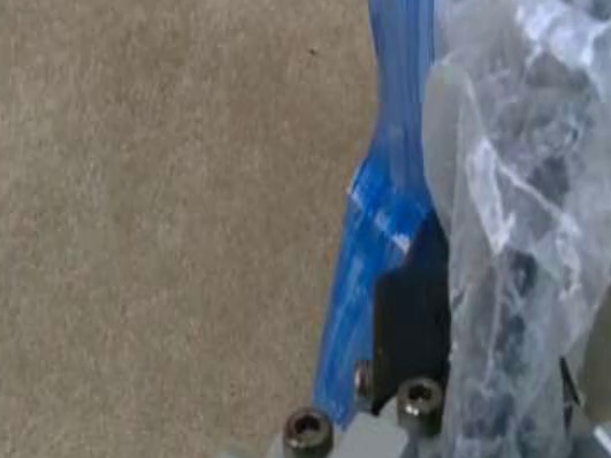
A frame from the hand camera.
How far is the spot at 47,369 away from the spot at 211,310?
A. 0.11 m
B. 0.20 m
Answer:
A
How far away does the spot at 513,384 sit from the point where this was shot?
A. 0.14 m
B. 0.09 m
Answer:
B
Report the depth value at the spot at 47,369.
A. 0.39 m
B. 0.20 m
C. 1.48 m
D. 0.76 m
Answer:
A
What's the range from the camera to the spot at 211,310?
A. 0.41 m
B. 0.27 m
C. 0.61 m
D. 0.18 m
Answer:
A
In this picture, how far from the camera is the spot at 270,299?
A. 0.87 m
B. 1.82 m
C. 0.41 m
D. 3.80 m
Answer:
C
